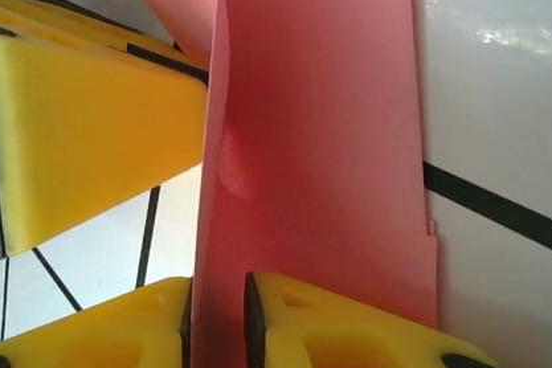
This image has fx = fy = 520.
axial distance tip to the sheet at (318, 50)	22 mm.
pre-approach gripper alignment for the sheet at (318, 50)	Right by 17 mm and up by 39 mm.
